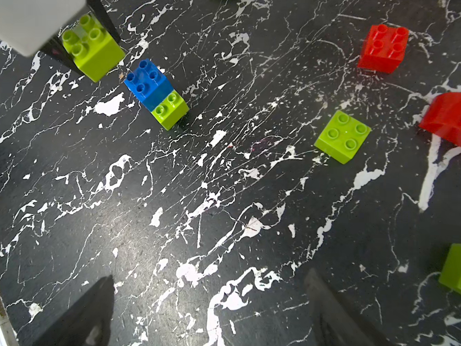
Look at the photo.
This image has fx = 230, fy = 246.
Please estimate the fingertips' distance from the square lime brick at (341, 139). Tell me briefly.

I'd put it at 16.7 cm.

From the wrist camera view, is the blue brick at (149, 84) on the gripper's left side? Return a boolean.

True

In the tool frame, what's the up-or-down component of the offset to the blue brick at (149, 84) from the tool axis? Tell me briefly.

Target offset 5.0 cm up.

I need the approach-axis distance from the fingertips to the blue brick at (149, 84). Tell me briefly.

Still 15.2 cm.

